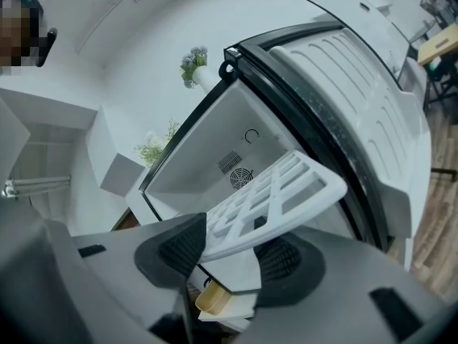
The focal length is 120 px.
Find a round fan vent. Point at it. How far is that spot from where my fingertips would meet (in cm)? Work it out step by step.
Where the fingertips would meet: at (220, 215), depth ≈ 10.7 cm
Round fan vent: at (241, 176), depth ≈ 39.8 cm
Forward = object depth − fingertip depth = 39.8 − 10.7 = 29.1 cm
Right of the fingertips ≈ 5.1 cm
Down from the fingertips ≈ 0.9 cm
Straight-line distance = √(forward² + right² + down²) = √(29.1² + 5.1² + 0.9²) = 29.6 cm
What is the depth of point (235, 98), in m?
0.198
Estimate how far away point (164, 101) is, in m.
0.711
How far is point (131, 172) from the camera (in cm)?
67.8
